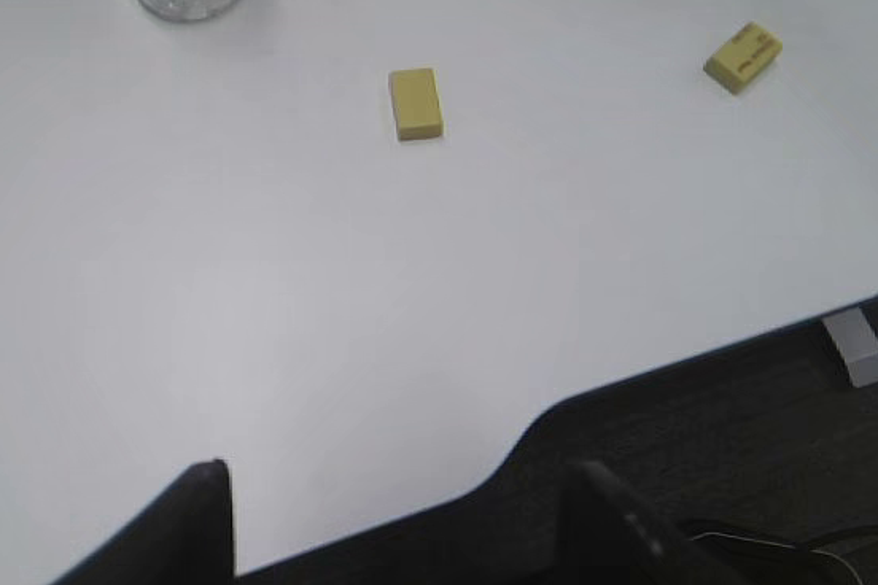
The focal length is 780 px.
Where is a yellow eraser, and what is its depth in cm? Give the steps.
Pixel: (742, 59)
Endpoints: (719, 82), (768, 32)
Size in pixels = sqrt((768 - 719)^2 + (82 - 32)^2) = 70 px
Actual size ≈ 3.4 cm
Distance = focal length * actual size / size in pixels = 780 * 3.4 / 70 = 37.9 cm
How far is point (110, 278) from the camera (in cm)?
35.0
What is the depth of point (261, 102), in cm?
38.5
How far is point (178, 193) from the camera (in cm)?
36.6
